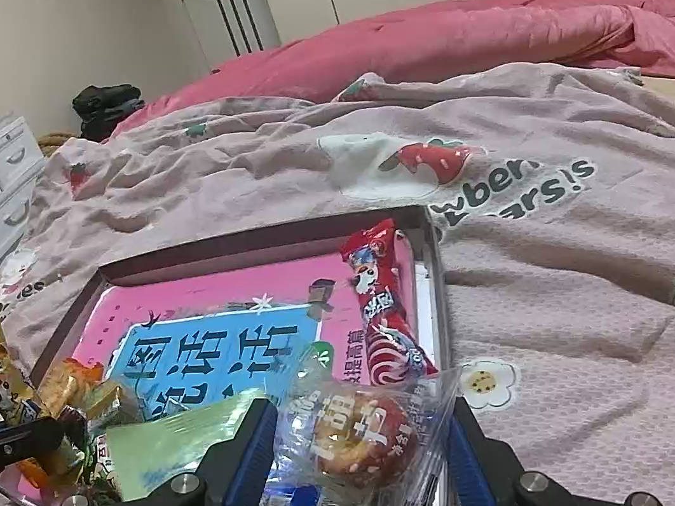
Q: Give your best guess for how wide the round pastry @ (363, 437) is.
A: around 0.028 m
